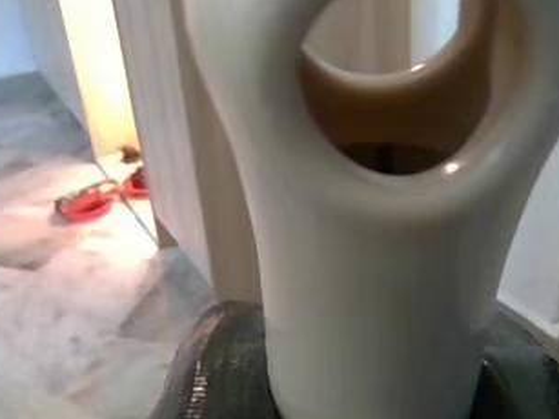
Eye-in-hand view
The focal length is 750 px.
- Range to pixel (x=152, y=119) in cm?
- 145.4 centimeters
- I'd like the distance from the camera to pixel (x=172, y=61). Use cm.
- 122.6 centimeters
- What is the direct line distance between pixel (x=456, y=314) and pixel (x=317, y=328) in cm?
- 1.2 centimeters
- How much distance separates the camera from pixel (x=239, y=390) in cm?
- 7.4 centimeters
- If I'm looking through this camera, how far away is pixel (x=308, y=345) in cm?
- 6.5 centimeters
